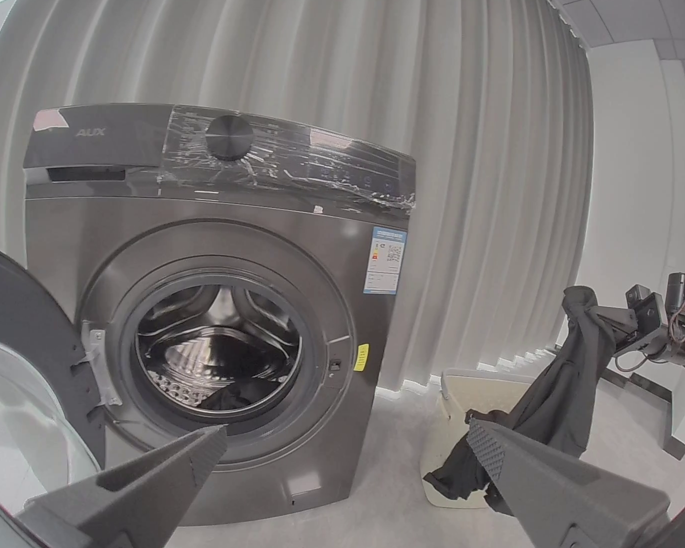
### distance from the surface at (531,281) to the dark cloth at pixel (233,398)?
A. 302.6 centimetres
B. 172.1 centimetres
B

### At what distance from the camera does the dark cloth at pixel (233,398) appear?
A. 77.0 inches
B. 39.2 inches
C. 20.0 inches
C

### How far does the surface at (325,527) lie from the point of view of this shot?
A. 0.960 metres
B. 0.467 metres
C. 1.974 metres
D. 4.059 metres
B

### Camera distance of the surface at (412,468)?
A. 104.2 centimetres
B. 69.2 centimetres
B

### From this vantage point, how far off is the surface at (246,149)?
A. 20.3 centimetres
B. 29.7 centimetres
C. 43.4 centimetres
B

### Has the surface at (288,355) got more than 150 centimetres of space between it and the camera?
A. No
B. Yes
A

